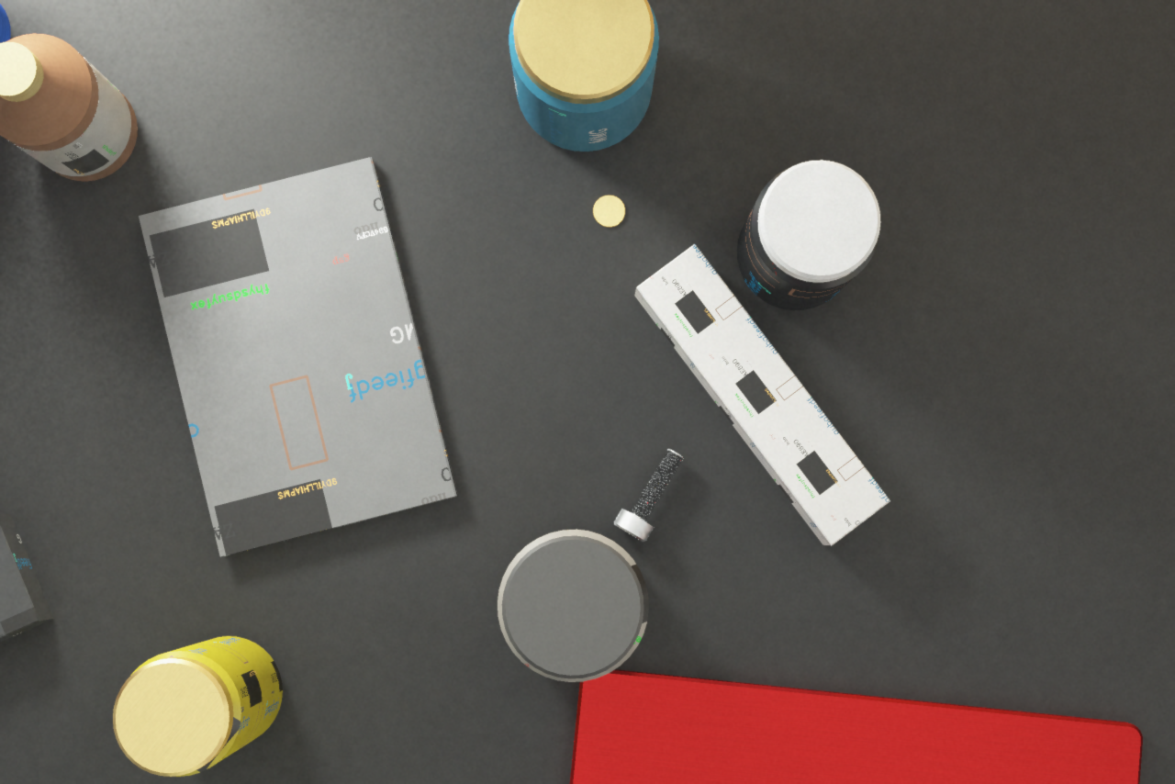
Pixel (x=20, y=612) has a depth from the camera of 100.8 centimeters.
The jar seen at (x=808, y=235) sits 93.5 centimeters from the camera.
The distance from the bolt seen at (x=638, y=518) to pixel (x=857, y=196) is 23.6 centimeters.
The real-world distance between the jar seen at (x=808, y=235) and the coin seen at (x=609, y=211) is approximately 16.4 centimeters.
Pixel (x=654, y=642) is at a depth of 103.5 centimeters.
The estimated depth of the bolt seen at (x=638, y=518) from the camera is 101.9 centimeters.
